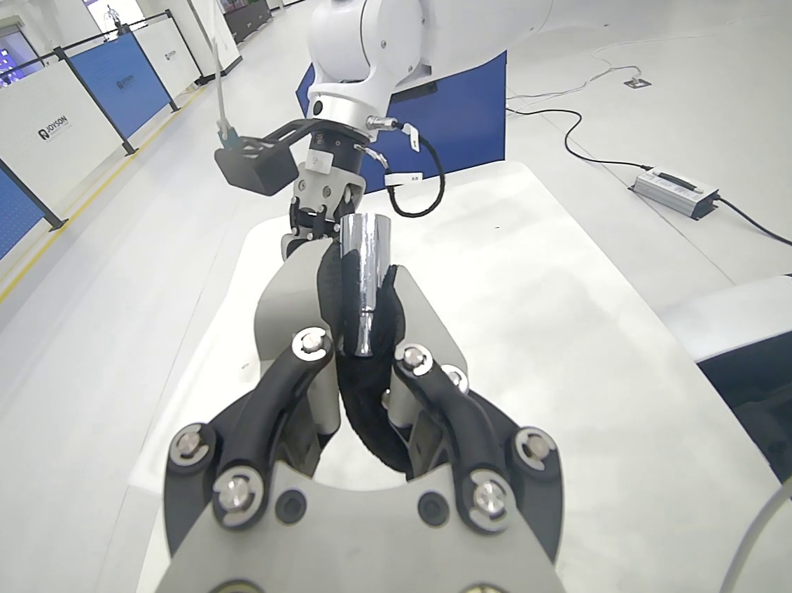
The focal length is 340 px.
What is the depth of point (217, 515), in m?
0.06
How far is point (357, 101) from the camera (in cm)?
30.7
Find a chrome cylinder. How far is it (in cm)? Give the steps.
Location: (363, 234)
Endpoints: (365, 212), (365, 356)
Span in pixels = 356 - 212 = 144 px
Actual span ~ 5.3 cm
Distance from the camera = focal length * actual span / span in pixels = 340 * 5.3 / 144 = 12.5 cm
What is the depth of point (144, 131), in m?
4.21
